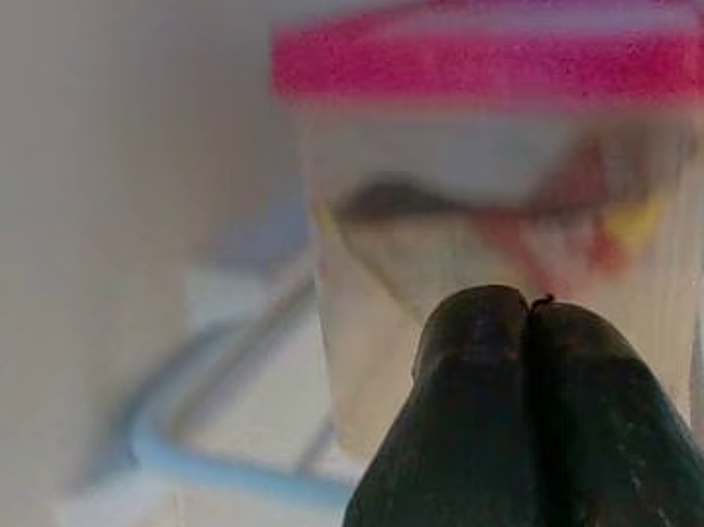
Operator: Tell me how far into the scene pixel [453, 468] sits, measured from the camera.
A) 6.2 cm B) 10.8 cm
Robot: A
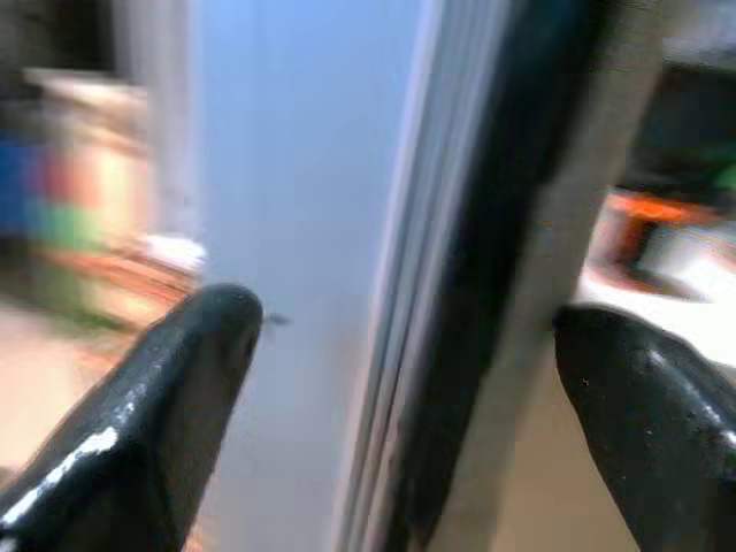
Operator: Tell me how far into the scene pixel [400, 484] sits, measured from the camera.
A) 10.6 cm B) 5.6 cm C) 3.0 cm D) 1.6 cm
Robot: A
